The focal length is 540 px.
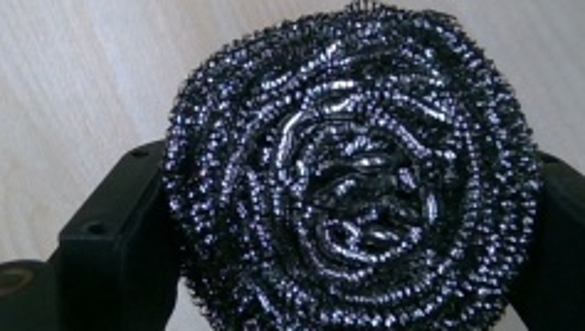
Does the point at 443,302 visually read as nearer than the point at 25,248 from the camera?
Yes

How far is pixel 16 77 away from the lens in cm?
14.9

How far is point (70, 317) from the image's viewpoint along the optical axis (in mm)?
65

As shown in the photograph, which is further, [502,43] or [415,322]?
[502,43]

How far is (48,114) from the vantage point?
148 mm

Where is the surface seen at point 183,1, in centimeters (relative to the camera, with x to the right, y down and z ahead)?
(-3.0, -4.5, 14.5)

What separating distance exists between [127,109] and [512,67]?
0.341 feet

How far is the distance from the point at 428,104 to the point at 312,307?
28mm

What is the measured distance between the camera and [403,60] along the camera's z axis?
0.064 meters

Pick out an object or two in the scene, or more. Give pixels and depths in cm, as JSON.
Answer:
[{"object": "steel wool scourer", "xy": [351, 193], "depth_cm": 6.3}]

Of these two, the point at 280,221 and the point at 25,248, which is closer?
the point at 280,221

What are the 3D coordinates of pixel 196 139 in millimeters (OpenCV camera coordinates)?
(-12, -3, 68)

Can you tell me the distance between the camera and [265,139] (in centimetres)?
6.5

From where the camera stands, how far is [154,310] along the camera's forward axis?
0.077m

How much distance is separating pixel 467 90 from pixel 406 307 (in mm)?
27

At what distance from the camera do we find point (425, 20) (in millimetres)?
65

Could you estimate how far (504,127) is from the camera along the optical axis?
6.4 centimetres

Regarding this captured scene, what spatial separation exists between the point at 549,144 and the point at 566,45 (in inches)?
1.03
